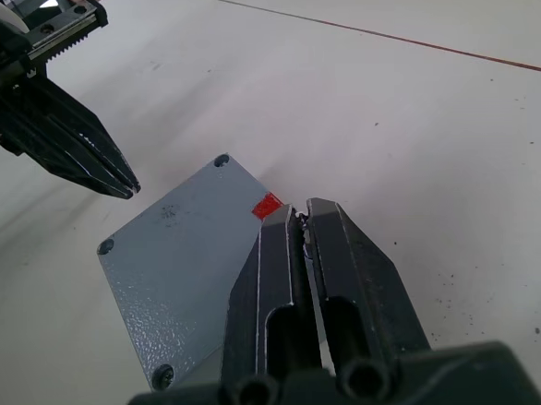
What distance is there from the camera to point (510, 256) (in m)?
0.145

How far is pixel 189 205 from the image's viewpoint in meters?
0.140

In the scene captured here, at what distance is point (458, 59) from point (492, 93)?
0.131 ft

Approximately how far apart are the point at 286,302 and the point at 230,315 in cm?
1.1

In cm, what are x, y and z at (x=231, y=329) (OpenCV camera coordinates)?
(-0.7, 2.3, 6.5)

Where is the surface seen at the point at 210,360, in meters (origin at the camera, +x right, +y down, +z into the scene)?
(-0.017, 0.045, 0.103)

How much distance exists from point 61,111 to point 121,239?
6.8 cm

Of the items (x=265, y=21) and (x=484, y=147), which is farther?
(x=265, y=21)

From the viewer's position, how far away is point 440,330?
13.4cm

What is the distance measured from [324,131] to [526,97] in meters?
0.114

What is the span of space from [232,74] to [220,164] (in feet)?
0.503

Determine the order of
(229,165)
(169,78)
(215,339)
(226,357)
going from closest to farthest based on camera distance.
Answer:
1. (226,357)
2. (215,339)
3. (229,165)
4. (169,78)

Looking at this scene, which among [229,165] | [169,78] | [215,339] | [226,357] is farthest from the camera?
[169,78]

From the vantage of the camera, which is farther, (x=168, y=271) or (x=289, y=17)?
(x=289, y=17)

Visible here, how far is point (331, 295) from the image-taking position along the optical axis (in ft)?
0.210

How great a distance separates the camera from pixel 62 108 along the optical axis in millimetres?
161

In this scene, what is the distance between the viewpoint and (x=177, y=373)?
10.4 centimetres

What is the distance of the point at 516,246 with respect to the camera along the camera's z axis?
0.147 metres

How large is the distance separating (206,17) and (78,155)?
252mm

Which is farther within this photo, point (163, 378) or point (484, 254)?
point (484, 254)

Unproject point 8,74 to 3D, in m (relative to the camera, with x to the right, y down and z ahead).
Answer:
(-0.113, -0.055, 0.155)

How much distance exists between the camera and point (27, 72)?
161 mm

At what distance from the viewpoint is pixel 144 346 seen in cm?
11.3
